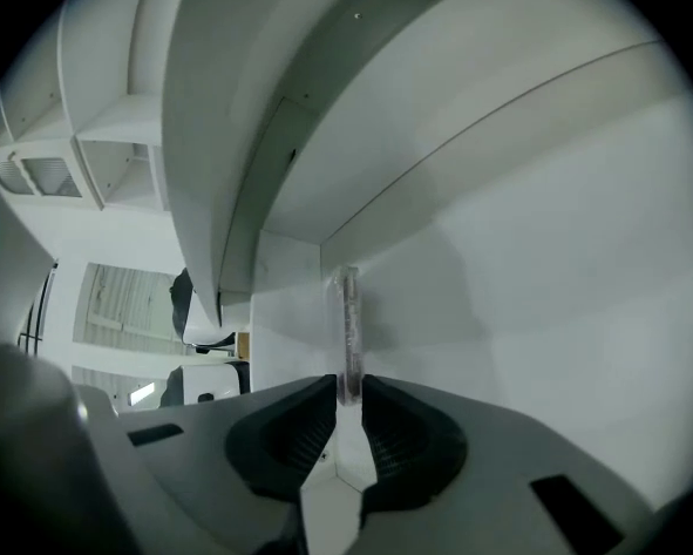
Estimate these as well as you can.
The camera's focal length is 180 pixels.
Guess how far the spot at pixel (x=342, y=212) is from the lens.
18.5 centimeters
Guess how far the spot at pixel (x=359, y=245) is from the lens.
17.1 centimeters
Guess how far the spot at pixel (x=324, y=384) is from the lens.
9.5 centimeters
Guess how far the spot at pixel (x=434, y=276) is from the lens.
10.6 centimeters
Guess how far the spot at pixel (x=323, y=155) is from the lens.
12.1 centimeters
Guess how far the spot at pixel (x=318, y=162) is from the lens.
12.7 centimeters
